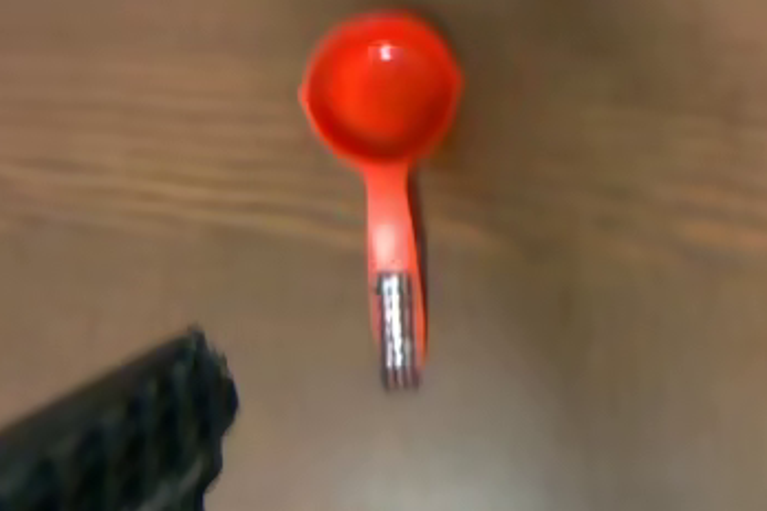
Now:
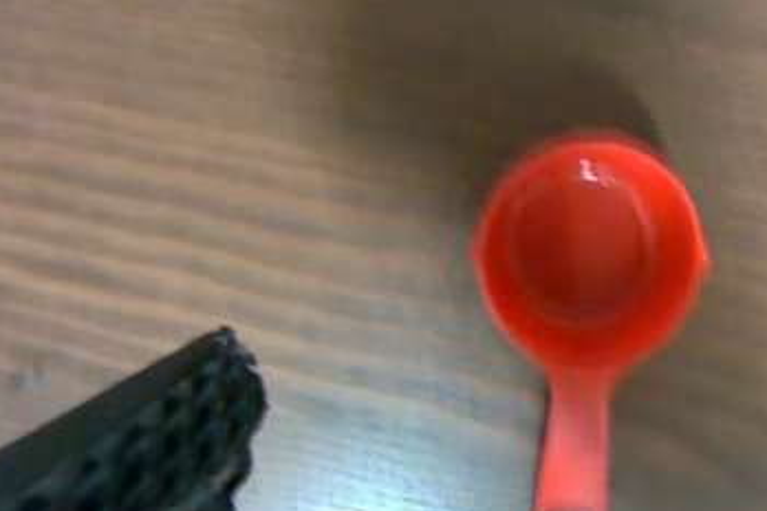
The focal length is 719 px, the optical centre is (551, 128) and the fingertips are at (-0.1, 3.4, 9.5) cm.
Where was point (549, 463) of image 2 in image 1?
[369, 233]
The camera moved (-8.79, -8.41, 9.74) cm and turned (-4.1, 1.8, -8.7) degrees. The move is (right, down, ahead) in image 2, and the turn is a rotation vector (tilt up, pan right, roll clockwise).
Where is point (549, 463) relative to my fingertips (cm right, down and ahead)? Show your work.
In image 1: (369, 233)
Lens distortion: small
With the camera's turn undone = (369, 233) rotated by (4.1, -1.8, 8.7) degrees = (336, 151)
Disparity in y = 151 - 463 = -312 px
Pixels from centre = 151 - 128 = 23 px
Depth = (focal length * move down - pixels from centre * move ahead) / disparity = (719 * (-8.41) - 23 * 9.74) / (-312) = (-6046.79 - 224.02) / (-312) = -6270.81 / (-312) = 20.1 cm
Right of the camera = (x - centre x) * depth / focal length = (549 - 551) * 20.1 / 719 = -0.1 cm
Down from the camera = (y - centre y) * depth / focal length = (463 - 128) * 20.1 / 719 = 9.4 cm
From the fingertips = (right, down, depth) - fingertips = (-0.1, 9.4, 20.1) - (-0.1, 3.4, 9.5) = (0.0, 6.0, 10.6) cm
Between the fingers? no
